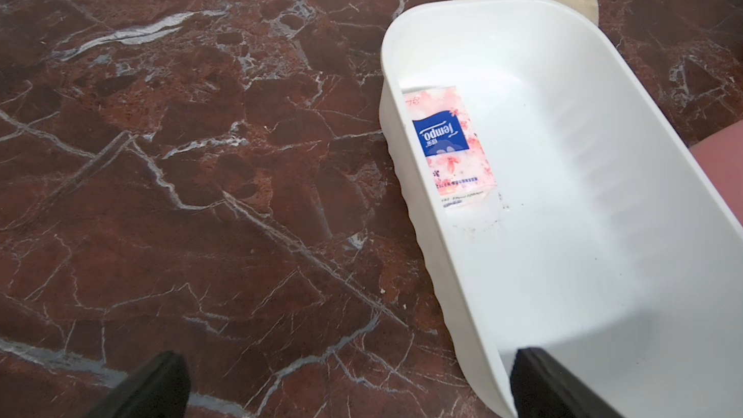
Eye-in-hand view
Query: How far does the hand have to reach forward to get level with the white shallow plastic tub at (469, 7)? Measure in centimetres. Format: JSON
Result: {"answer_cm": 19.4}
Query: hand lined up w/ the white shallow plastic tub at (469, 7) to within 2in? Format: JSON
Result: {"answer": false}
